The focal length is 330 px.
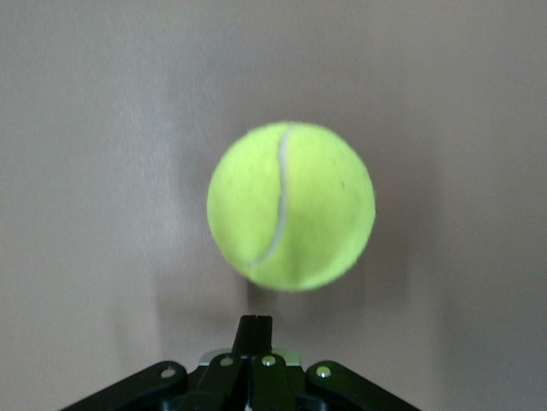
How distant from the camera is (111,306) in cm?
15.4

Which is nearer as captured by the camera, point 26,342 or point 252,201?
point 252,201

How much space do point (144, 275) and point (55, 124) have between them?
7.7cm

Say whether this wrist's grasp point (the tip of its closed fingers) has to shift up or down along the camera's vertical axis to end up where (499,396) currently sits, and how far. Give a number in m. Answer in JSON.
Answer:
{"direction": "down", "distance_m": 0.038}

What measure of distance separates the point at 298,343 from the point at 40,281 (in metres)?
0.12

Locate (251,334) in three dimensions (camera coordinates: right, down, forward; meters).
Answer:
(-0.010, 0.053, 0.140)

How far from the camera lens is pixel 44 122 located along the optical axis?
14.2 centimetres

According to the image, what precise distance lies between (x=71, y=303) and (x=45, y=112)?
86mm

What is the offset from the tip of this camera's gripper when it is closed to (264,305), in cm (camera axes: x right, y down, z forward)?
(0.5, -1.6, -0.5)

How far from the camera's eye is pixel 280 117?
151mm

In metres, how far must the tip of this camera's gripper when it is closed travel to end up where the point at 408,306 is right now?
0.08

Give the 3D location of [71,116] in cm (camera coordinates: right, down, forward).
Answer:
(-8.9, -4.0, 14.3)

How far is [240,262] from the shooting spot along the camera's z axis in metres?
0.12

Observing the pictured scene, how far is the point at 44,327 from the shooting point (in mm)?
152

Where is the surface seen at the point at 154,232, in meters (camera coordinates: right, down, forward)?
(-0.056, 0.011, 0.152)

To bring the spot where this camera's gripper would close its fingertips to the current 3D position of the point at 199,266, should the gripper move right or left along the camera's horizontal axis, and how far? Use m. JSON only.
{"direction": "left", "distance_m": 0.026}

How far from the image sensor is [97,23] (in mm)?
140

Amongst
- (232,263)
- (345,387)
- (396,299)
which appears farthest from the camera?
(396,299)

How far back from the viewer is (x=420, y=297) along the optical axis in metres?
0.17

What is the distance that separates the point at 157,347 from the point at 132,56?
13.3cm

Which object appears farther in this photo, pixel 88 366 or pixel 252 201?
pixel 88 366

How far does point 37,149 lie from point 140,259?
0.214 feet

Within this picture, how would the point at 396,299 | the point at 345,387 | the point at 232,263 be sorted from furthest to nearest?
the point at 396,299, the point at 232,263, the point at 345,387

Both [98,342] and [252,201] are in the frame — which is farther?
[98,342]

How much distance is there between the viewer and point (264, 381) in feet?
0.34

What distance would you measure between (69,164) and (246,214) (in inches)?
3.40

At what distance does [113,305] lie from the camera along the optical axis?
0.15m
